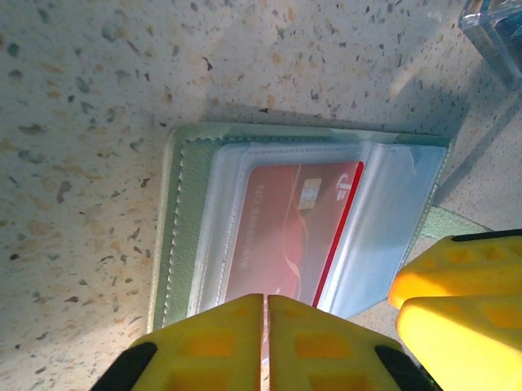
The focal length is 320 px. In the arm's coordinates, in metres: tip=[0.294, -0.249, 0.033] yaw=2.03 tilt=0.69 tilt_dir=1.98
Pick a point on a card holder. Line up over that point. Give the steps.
Card holder: pixel (181, 212)
Spot straight below the gripper: (230, 277)
Gap right in the image ≈ -0.012 m
Gap up in the image ≈ 0.029 m
Image right, in the arm's axes = (cos(yaw), sin(yaw)) = (cos(2.03), sin(2.03)) = (-0.443, 0.896)
Image up, in the arm's axes = (-sin(yaw), cos(yaw)) = (-0.896, -0.443)
Move = gap right × image right + gap up × image up = -0.012 × (-0.443, 0.896) + 0.029 × (-0.896, -0.443) = (-0.021, -0.024) m
Goal = tip + move = (0.294, -0.249) + (-0.021, -0.024) = (0.273, -0.273) m
Length of the move = √((-0.021)² + (-0.024)²) = 0.032 m
Lined up already (within 0.02 m)? 0.032 ≥ 0.02, so no
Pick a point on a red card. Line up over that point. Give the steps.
Red card: pixel (285, 236)
Spot straight below the gripper: (230, 277)
Gap right in the image ≈ 0.022 m
Gap up in the image ≈ 0.008 m
Image right, in the arm's axes = (cos(yaw), sin(yaw)) = (cos(2.03), sin(2.03)) = (-0.443, 0.896)
Image up, in the arm's axes = (-sin(yaw), cos(yaw)) = (-0.896, -0.443)
Move = gap right × image right + gap up × image up = 0.022 × (-0.443, 0.896) + 0.008 × (-0.896, -0.443) = (-0.017, 0.016) m
Goal = tip + move = (0.294, -0.249) + (-0.017, 0.016) = (0.277, -0.233) m
Length of the move = √((-0.017)² + 0.016²) = 0.023 m
Lined up already (within 0.02 m)? 0.023 ≥ 0.02, so no
